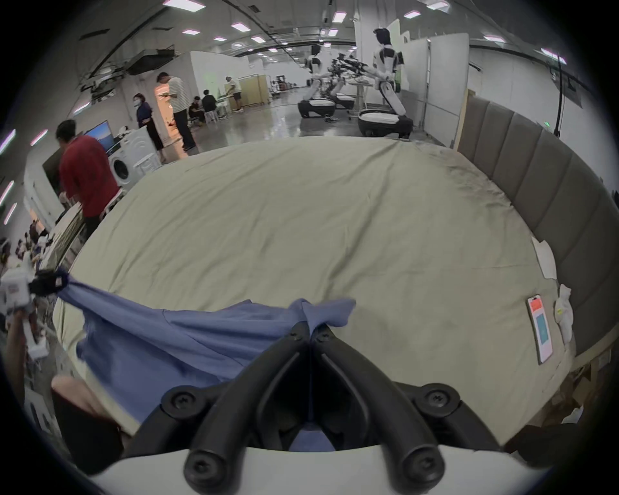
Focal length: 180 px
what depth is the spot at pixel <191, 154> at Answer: The spot at pixel <191, 154> sits about 255.3 cm away.
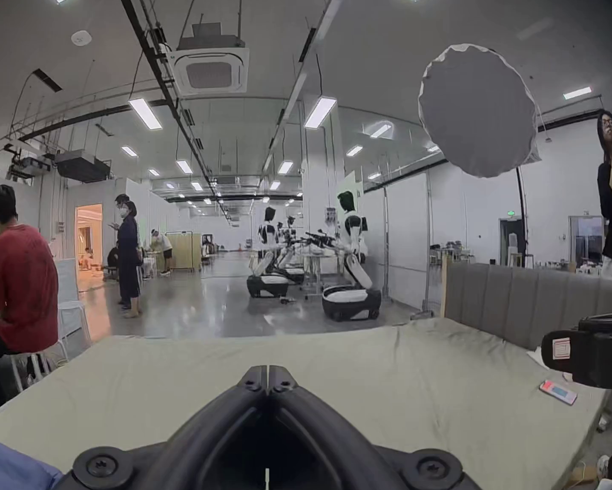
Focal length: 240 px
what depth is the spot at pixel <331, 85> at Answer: The spot at pixel <331, 85> sits about 572.0 cm away.
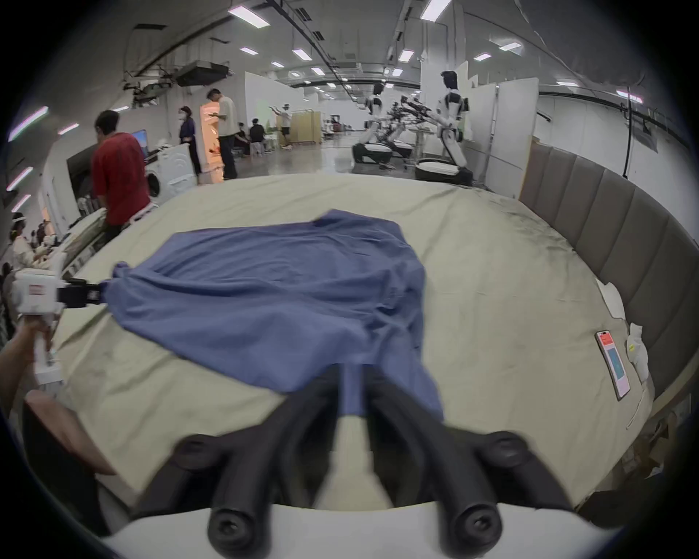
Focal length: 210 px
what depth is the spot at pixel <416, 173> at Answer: The spot at pixel <416, 173> sits about 230.6 cm away.
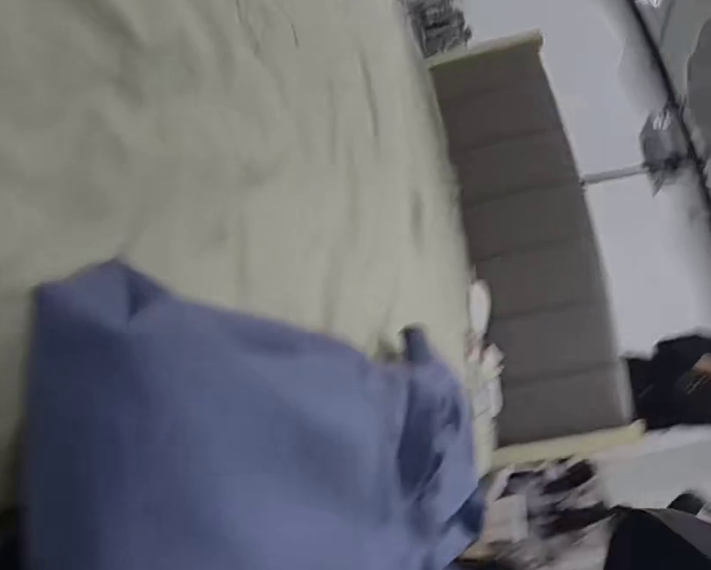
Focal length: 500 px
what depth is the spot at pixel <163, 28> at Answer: The spot at pixel <163, 28> sits about 13.3 cm away.
